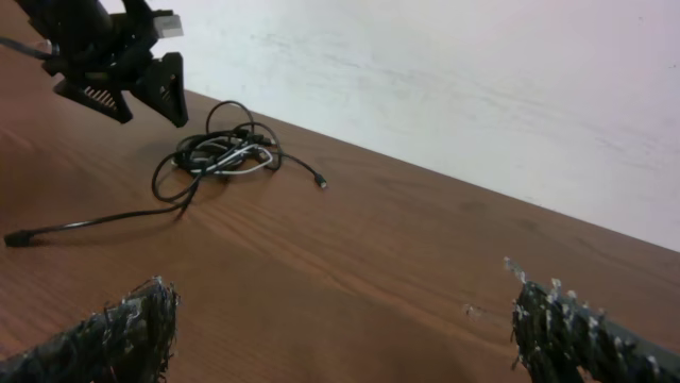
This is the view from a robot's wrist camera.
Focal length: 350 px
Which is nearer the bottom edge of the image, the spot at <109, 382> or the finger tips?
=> the spot at <109, 382>
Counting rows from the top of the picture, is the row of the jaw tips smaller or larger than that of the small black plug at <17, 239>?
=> larger
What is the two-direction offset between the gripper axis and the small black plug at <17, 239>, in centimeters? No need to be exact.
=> left 29 cm, then down 10 cm
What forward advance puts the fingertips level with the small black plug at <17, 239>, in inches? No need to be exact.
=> approximately 7 in
